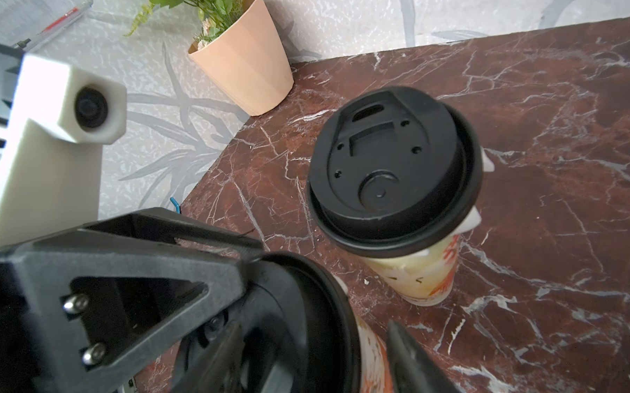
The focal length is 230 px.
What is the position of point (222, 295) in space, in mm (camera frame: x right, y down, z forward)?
(-40, 40, 101)

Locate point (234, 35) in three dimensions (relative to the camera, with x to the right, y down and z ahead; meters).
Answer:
(-0.157, -0.292, 0.454)

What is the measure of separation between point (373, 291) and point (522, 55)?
0.370 meters

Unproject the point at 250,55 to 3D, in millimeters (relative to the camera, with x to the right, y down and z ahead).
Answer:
(-136, -274, 491)

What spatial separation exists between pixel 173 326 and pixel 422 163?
0.410 feet

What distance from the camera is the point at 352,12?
1.651ft

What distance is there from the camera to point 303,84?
0.594 meters

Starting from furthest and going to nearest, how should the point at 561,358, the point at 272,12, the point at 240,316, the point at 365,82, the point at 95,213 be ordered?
the point at 272,12 > the point at 365,82 > the point at 561,358 > the point at 95,213 > the point at 240,316

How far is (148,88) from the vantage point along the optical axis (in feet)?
1.727

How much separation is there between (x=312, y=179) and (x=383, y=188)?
38mm

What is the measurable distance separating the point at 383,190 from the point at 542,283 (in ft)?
0.665

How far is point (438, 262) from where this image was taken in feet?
0.445

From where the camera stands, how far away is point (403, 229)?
0.337 feet

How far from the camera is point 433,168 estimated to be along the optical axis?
9.7 cm

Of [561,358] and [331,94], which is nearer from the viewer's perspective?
[561,358]

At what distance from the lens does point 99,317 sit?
98 mm

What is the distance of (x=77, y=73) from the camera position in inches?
3.94

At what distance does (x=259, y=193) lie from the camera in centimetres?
44.6

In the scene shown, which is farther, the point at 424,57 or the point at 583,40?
the point at 424,57

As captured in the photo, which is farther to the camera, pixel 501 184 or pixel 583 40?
pixel 583 40

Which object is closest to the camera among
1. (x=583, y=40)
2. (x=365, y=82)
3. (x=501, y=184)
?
(x=501, y=184)

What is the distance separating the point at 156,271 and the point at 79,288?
0.096 ft

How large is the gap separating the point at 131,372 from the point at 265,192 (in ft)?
1.154
